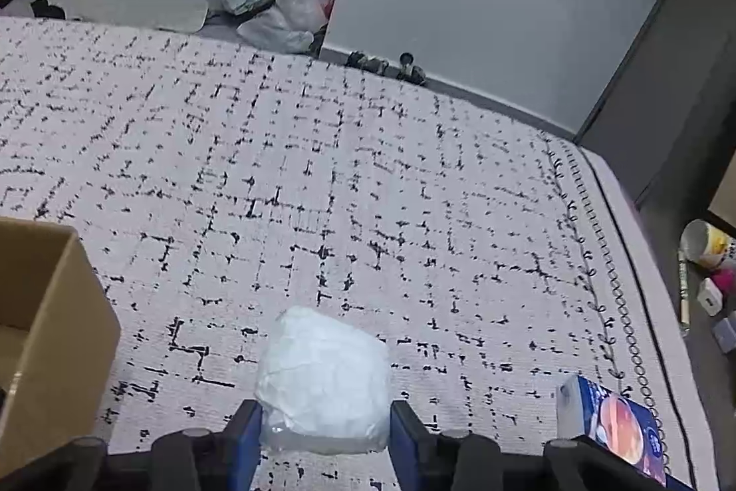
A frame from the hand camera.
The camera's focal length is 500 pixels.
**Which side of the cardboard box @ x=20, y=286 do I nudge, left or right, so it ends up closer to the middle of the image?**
Left

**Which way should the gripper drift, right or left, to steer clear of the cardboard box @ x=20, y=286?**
Right

